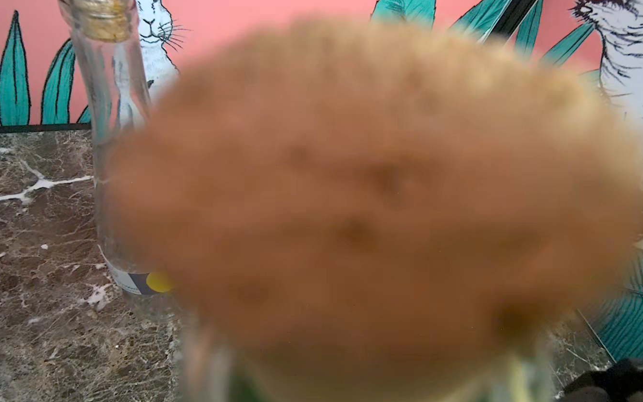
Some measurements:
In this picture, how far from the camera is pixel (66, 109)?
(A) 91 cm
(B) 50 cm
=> (B)
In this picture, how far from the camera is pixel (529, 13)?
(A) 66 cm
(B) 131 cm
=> (A)
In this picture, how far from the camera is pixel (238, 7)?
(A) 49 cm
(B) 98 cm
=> (A)
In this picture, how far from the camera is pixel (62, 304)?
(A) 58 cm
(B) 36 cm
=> (B)
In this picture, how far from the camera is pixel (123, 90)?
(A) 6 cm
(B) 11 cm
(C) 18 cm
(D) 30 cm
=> (C)
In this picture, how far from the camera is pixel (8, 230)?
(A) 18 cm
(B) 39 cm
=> (B)
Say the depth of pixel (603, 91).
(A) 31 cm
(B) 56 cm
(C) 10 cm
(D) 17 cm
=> (B)
